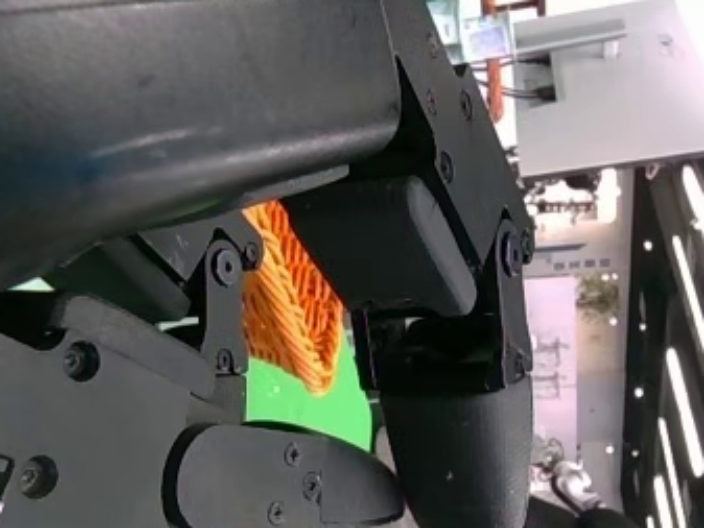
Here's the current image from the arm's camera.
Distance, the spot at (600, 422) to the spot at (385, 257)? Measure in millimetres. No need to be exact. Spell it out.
Six thousand seven hundred seventy-six millimetres

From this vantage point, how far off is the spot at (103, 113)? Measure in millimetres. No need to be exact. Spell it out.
Sixty-six millimetres

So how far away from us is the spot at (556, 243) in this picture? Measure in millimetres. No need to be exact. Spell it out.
Five thousand nine hundred fifty-two millimetres

